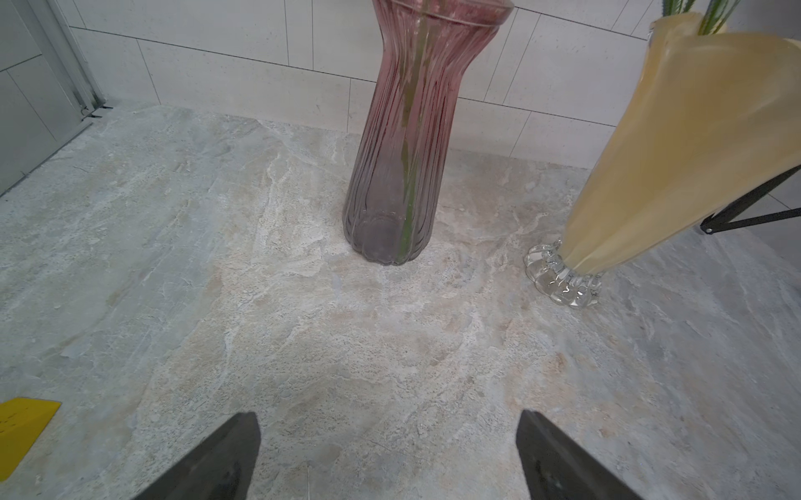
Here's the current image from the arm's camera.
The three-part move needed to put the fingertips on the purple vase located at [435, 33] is 0.029 metres to the right, 0.129 metres up and 0.162 metres forward.
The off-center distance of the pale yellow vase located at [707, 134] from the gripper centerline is 0.205 metres to the right.
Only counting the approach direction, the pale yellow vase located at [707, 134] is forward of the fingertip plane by 0.133 metres.
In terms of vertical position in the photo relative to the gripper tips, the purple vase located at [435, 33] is further up.
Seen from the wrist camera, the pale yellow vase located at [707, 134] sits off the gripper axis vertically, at 0.075 metres up.
